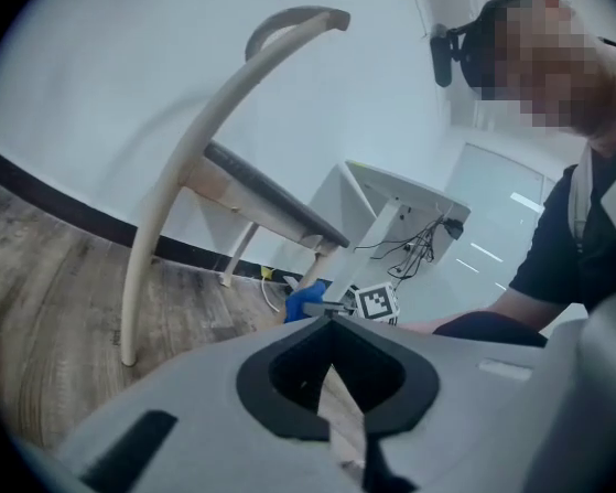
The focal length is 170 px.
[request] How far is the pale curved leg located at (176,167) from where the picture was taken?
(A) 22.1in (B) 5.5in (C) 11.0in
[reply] (B) 5.5in
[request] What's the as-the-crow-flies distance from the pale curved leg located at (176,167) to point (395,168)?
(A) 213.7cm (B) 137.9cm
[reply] (B) 137.9cm
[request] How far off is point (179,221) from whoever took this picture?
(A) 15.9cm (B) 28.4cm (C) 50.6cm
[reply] (C) 50.6cm
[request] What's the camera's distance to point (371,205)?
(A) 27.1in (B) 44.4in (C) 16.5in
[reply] (B) 44.4in
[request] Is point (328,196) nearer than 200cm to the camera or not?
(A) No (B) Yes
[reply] (B) Yes
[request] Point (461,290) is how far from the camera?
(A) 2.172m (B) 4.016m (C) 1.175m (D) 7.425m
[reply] (C) 1.175m
